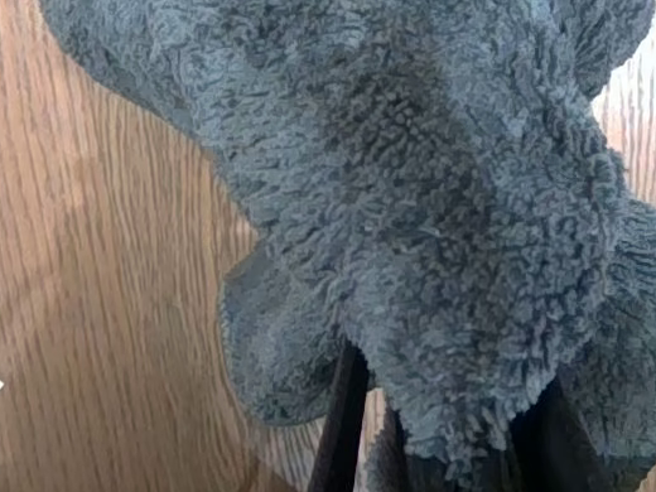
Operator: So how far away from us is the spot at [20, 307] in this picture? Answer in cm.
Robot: 49.0 cm
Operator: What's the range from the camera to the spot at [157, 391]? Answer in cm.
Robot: 50.0 cm
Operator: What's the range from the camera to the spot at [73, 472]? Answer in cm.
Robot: 52.3 cm
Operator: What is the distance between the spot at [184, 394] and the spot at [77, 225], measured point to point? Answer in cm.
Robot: 12.0 cm
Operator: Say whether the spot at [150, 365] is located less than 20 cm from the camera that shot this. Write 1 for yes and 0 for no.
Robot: 0
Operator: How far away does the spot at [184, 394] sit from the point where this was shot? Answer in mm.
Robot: 499 mm
